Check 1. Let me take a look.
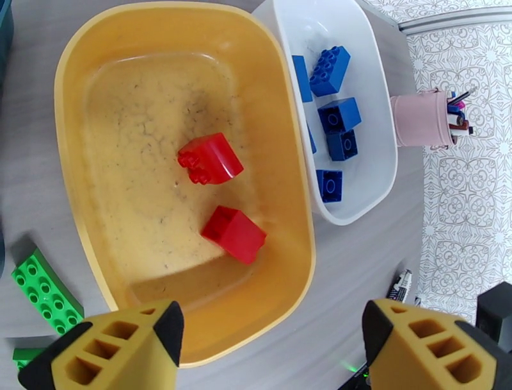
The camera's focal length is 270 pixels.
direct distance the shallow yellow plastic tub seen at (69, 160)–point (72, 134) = 0.030 metres
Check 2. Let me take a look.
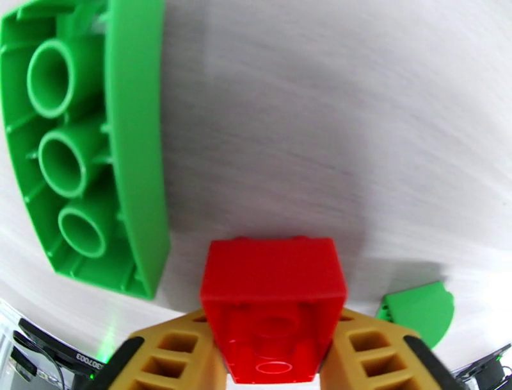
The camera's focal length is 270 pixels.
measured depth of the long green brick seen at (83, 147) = 0.035 metres
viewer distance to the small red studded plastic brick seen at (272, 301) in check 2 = 0.051 metres
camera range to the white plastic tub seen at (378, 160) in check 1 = 0.316 metres
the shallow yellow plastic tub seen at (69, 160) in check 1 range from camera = 0.109 metres
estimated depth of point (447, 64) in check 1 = 0.476 metres
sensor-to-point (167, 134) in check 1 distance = 0.198 metres
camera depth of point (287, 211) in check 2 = 0.069 metres
